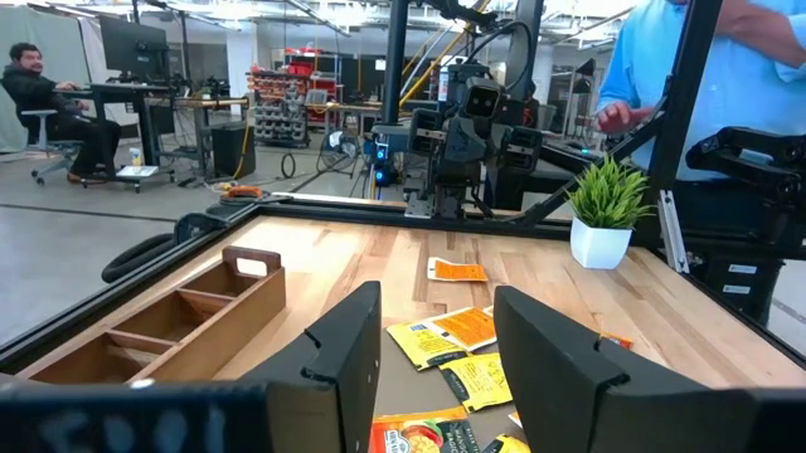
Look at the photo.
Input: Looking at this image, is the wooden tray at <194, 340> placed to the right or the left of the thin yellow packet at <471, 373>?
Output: left
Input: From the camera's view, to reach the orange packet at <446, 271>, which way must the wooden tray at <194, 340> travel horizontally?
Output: right
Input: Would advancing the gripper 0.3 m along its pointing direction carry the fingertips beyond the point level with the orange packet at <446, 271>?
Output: no
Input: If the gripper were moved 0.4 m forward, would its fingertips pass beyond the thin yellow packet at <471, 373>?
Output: yes
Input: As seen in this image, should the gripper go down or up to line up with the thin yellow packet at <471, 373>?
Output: down
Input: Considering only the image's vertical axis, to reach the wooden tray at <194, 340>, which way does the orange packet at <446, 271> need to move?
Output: down
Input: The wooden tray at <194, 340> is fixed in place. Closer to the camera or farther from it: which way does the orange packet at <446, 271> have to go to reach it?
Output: closer
